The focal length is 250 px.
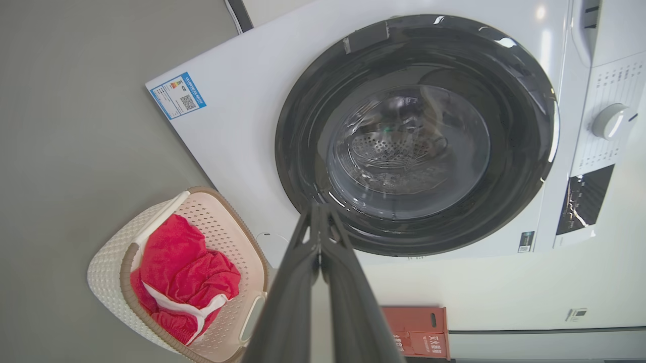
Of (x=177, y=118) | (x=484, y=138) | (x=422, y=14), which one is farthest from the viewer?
(x=177, y=118)

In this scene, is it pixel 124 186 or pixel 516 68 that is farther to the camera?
pixel 124 186

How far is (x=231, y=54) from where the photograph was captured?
0.442m

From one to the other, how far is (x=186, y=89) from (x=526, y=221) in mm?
775

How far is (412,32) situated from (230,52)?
1.016ft

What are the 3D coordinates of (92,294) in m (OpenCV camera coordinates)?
(-0.380, 0.169, 0.385)

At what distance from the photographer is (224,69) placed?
1.514 feet

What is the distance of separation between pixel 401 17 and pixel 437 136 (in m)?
0.225

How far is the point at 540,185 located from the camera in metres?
0.440

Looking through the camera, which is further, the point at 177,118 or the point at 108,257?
the point at 177,118

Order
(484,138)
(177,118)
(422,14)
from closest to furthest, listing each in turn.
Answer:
(422,14) → (484,138) → (177,118)

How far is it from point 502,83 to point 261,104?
1.344ft

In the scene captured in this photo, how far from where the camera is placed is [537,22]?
1.101 ft

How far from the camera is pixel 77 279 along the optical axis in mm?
372

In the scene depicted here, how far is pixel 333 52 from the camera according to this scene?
1.256 ft

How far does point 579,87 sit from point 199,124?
708mm

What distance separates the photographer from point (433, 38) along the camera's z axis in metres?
0.350

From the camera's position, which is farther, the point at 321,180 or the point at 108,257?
the point at 321,180

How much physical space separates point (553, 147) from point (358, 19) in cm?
38.4

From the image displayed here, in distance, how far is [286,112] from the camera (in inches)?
17.98

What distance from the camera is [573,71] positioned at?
364mm

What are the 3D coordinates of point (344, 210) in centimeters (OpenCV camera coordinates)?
(4.9, 4.6, 59.2)

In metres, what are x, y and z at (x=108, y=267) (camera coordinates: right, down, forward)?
(-0.302, 0.108, 0.334)
